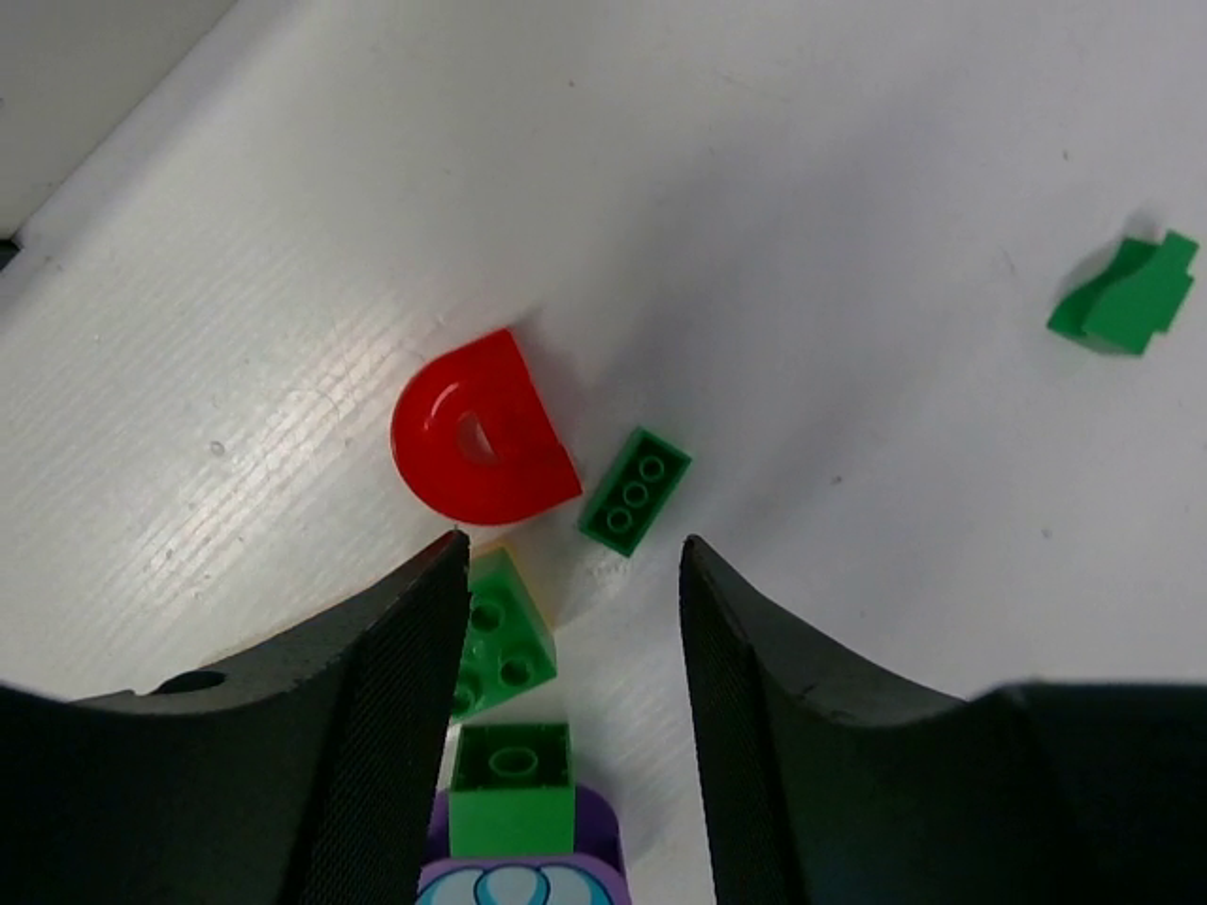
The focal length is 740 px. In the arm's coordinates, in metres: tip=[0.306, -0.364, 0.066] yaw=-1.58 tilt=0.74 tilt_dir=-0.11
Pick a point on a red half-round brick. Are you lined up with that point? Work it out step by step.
Red half-round brick: at (481, 430)
Where the gripper would land if lowered straight down: (564, 498)
Error right in the image ~ -0.021 m
Error up in the image ~ 0.018 m
Image right, in the arm's axes = (cos(yaw), sin(yaw)) = (cos(-1.58), sin(-1.58)) = (-0.009, -1.000)
Image up, in the arm's axes = (-sin(yaw), cos(yaw)) = (1.000, -0.009)
Move = error right * image right + error up * image up = -0.021 * (-0.009, -1.000) + 0.018 * (1.000, -0.009) = (0.018, 0.021) m
Target = tip + move = (0.306, -0.364) + (0.018, 0.021) = (0.324, -0.343) m
Length of the move = sqrt(0.018**2 + 0.021**2) = 0.028 m
Lined up (within 0.02 m)? 0.028 >= 0.02, so no
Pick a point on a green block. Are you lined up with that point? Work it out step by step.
Green block: at (510, 783)
Where the gripper would land if lowered straight down: (564, 498)
Error right in the image ~ -0.014 m
Error up in the image ~ -0.072 m
Image right, in the arm's axes = (cos(yaw), sin(yaw)) = (cos(-1.58), sin(-1.58)) = (-0.009, -1.000)
Image up, in the arm's axes = (-sin(yaw), cos(yaw)) = (1.000, -0.009)
Move = error right * image right + error up * image up = -0.014 * (-0.009, -1.000) + (-0.072) * (1.000, -0.009) = (-0.072, 0.015) m
Target = tip + move = (0.306, -0.364) + (-0.072, 0.015) = (0.234, -0.349) m
Length of the move = sqrt((-0.072)**2 + 0.015**2) = 0.074 m
Lined up (within 0.02 m)? 0.074 >= 0.02, so no
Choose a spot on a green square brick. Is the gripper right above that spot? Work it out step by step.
Green square brick: at (502, 641)
Where the gripper would land if lowered straight down: (564, 498)
Error right in the image ~ -0.016 m
Error up in the image ~ -0.032 m
Image right, in the arm's axes = (cos(yaw), sin(yaw)) = (cos(-1.58), sin(-1.58)) = (-0.009, -1.000)
Image up, in the arm's axes = (-sin(yaw), cos(yaw)) = (1.000, -0.009)
Move = error right * image right + error up * image up = -0.016 * (-0.009, -1.000) + (-0.032) * (1.000, -0.009) = (-0.032, 0.016) m
Target = tip + move = (0.306, -0.364) + (-0.032, 0.016) = (0.274, -0.348) m
Length of the move = sqrt((-0.032)**2 + 0.016**2) = 0.036 m
Lined up (within 0.02 m)? 0.036 >= 0.02, so no
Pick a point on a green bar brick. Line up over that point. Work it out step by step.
Green bar brick: at (634, 491)
Where the gripper would land if lowered straight down: (564, 498)
Error right in the image ~ 0.019 m
Error up in the image ~ 0.001 m
Image right, in the arm's axes = (cos(yaw), sin(yaw)) = (cos(-1.58), sin(-1.58)) = (-0.009, -1.000)
Image up, in the arm's axes = (-sin(yaw), cos(yaw)) = (1.000, -0.009)
Move = error right * image right + error up * image up = 0.019 * (-0.009, -1.000) + 0.001 * (1.000, -0.009) = (0.001, -0.019) m
Target = tip + move = (0.306, -0.364) + (0.001, -0.019) = (0.307, -0.383) m
Length of the move = sqrt(0.001**2 + (-0.019)**2) = 0.019 m
Lined up before the move (within 0.02 m)? 0.019 < 0.02, so yes
